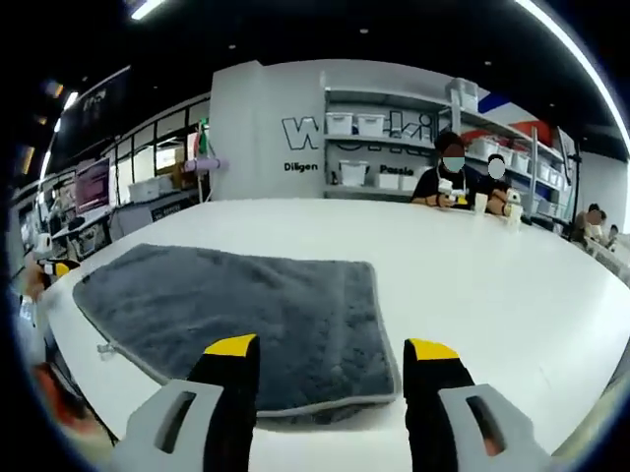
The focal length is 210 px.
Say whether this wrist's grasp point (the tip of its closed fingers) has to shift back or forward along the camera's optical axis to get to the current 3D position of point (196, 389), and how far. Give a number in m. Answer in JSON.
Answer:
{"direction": "back", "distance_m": 0.067}

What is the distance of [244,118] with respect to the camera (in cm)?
234.8

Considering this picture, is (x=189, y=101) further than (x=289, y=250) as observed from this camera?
Yes

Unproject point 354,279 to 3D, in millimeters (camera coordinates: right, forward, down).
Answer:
(48, 354, 59)

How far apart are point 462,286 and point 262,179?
285.8cm

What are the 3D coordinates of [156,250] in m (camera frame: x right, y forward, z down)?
(-0.484, 0.444, 0.013)

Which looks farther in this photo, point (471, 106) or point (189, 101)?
point (189, 101)

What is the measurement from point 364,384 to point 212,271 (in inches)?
13.55

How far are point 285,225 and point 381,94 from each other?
212.7 cm

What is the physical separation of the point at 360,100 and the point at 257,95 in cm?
142.9

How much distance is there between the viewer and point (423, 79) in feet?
6.78

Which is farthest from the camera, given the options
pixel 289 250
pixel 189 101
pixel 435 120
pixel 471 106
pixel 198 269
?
pixel 189 101

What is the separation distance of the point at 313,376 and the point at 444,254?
0.44 metres

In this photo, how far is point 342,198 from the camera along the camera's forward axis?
2745mm

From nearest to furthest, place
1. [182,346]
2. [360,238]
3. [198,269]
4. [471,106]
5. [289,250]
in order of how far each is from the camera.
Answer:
[182,346]
[198,269]
[289,250]
[360,238]
[471,106]

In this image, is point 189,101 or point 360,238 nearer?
point 360,238

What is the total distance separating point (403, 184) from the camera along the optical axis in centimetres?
217.8

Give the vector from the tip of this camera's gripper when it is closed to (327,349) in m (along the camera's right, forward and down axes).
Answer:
(-0.011, 0.084, 0.060)

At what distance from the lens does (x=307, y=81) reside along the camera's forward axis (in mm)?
2221

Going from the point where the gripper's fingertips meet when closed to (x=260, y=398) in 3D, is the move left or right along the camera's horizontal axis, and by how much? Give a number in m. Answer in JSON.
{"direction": "left", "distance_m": 0.073}

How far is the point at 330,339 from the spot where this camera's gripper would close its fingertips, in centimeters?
11.3

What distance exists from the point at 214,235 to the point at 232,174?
2.47 metres

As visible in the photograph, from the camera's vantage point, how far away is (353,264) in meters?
0.41

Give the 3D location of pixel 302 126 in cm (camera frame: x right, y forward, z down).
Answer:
(-32.9, 248.9, -162.4)

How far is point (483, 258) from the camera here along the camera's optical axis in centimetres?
44.6

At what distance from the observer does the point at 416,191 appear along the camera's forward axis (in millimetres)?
1272

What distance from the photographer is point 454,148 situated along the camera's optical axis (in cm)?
102.9
